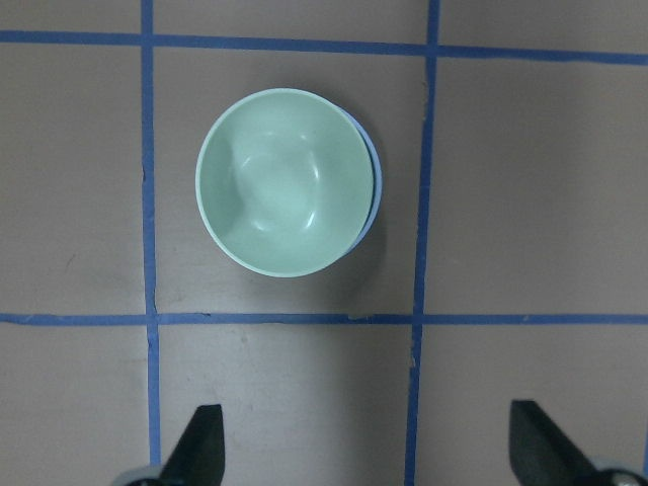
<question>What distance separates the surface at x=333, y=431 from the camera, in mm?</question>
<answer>444 millimetres or so.</answer>
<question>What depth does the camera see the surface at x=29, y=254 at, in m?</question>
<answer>The camera is 0.410 metres from the surface at x=29, y=254.</answer>
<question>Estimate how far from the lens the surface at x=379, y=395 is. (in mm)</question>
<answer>Roughly 442 millimetres.</answer>
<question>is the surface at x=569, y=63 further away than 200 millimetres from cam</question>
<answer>yes</answer>
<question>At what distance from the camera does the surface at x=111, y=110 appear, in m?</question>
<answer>0.399 metres or so.</answer>
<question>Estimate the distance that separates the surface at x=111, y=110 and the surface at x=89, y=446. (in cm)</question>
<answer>approx 30.5 centimetres</answer>
